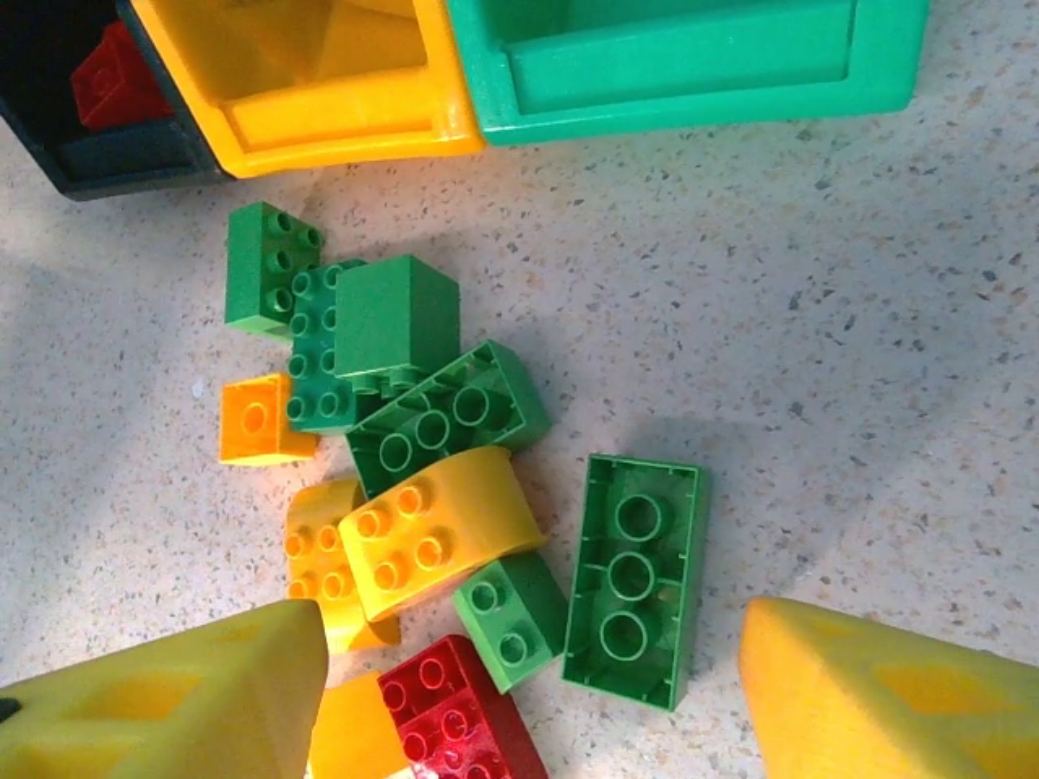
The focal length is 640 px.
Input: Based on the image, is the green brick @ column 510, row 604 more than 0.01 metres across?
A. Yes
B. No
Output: A.
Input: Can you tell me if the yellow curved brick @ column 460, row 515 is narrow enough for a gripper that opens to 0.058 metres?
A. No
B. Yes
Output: B.
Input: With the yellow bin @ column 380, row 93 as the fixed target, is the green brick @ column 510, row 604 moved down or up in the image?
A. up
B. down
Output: A.
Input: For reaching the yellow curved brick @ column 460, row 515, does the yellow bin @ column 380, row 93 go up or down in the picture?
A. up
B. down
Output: B.
